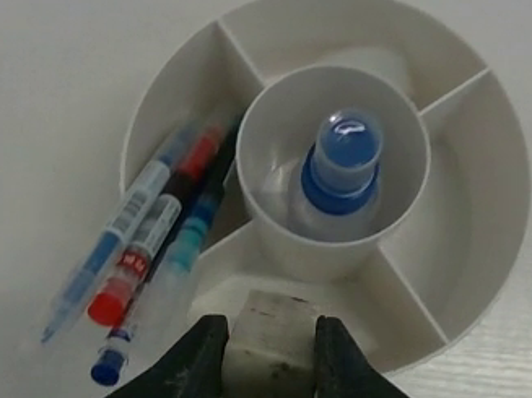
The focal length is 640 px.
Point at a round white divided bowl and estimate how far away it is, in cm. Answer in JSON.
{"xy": [287, 112], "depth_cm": 20.9}
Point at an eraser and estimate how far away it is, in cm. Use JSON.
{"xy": [269, 351], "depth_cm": 13.2}
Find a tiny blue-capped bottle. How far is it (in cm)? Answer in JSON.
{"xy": [334, 192], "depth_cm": 17.9}
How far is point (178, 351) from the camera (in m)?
0.12
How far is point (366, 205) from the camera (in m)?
0.20
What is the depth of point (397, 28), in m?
0.24
